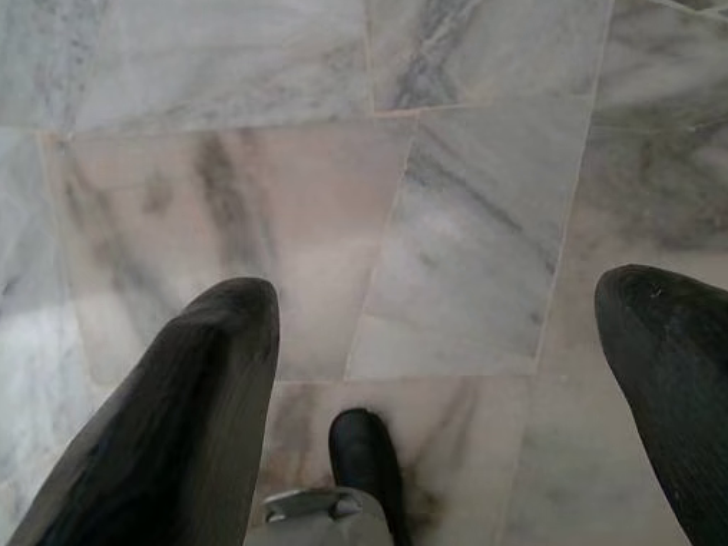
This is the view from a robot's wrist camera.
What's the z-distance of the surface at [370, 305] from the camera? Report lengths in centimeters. Approx. 67.7 cm.
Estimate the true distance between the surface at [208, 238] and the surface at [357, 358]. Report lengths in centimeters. Approx. 23.2 cm.
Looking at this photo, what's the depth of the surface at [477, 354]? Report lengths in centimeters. Approx. 65.8 cm.
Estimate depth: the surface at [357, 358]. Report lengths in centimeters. Approx. 67.4 cm.
